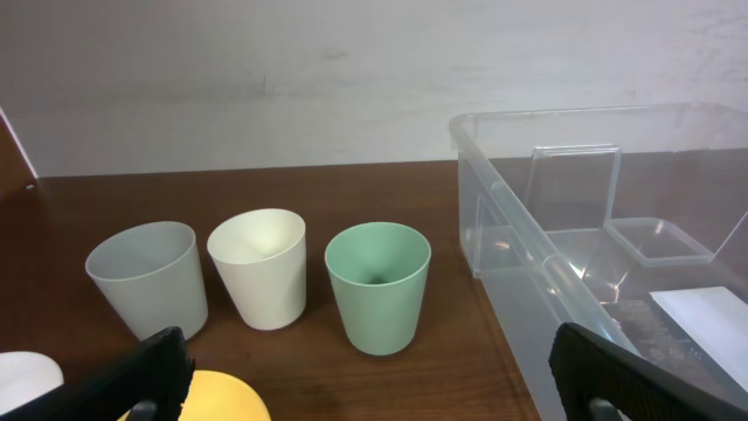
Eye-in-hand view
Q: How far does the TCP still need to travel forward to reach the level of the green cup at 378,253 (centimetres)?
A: Around 20.2cm forward.
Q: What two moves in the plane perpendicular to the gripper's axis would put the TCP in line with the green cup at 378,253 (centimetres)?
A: Go 0.3cm right and 10.0cm down.
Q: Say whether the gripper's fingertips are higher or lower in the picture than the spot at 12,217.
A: In the picture, the gripper's fingertips appear lower than the spot at 12,217.
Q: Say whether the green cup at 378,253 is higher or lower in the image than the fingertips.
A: In the image, the green cup at 378,253 appears higher than the fingertips.
